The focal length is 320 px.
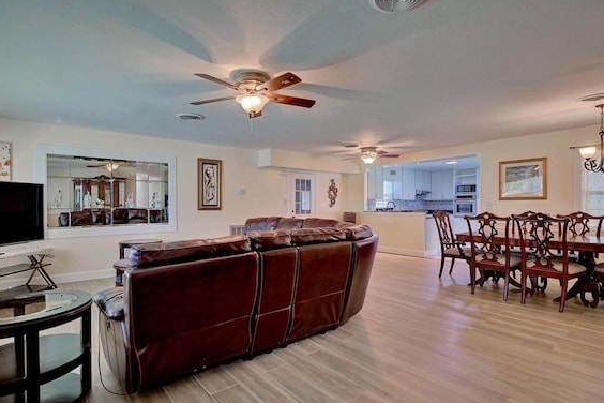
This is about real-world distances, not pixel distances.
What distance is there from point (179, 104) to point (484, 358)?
388 cm

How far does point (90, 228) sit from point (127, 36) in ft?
12.4

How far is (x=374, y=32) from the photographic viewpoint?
2189mm

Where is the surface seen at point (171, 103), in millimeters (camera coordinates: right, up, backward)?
(-1517, 1137, -3679)

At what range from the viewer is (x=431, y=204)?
1056cm

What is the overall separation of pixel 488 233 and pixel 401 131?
1977mm

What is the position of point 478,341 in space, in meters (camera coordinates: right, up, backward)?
(1.48, -1.18, -2.70)

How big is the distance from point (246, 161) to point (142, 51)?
4296 millimetres

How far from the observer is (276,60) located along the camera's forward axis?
8.43 feet

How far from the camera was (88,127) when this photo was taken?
476 centimetres

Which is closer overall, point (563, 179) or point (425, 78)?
point (425, 78)

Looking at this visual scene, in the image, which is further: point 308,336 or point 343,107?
point 343,107

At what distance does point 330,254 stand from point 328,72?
1591 mm

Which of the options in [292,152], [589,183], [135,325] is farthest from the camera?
[292,152]

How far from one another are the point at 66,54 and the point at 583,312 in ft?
17.6

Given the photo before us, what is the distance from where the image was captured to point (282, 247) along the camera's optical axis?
94.3 inches

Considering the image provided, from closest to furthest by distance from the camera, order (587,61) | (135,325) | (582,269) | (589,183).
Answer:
(135,325), (587,61), (582,269), (589,183)

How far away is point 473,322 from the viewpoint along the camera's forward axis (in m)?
3.13

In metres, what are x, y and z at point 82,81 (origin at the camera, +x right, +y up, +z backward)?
(-2.09, 1.14, -3.00)

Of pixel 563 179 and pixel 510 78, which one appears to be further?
pixel 563 179

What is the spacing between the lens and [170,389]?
6.49 feet

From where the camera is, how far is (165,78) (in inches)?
116

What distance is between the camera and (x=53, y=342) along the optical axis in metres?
2.00
